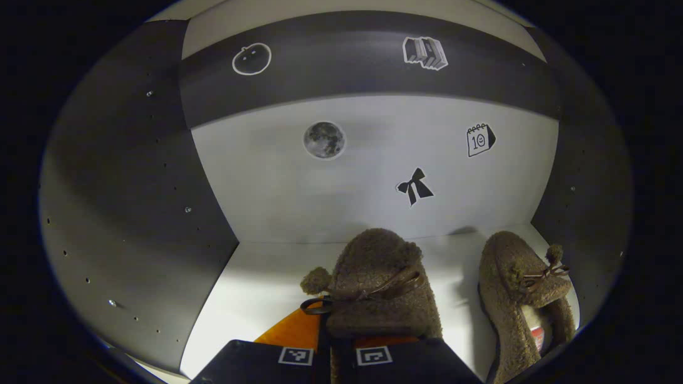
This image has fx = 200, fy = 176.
what is distance of the spot at pixel (x=331, y=147) to the camera
A. 19.0 cm
B. 27.1 cm
A. 19.0 cm
Tell me how far into the scene the spot at pixel (x=467, y=300) sits, measured from the camera.
A. 15.3 cm
B. 7.4 cm
A. 15.3 cm
How much is the distance from the spot at pixel (x=331, y=147) to the spot at pixel (x=467, y=300)?
A. 23.6 cm
B. 47.2 cm
A. 23.6 cm
Which of the spot at pixel (x=392, y=95) and the spot at pixel (x=400, y=211) is the camera farther from?
A. the spot at pixel (x=392, y=95)
B. the spot at pixel (x=400, y=211)
B. the spot at pixel (x=400, y=211)
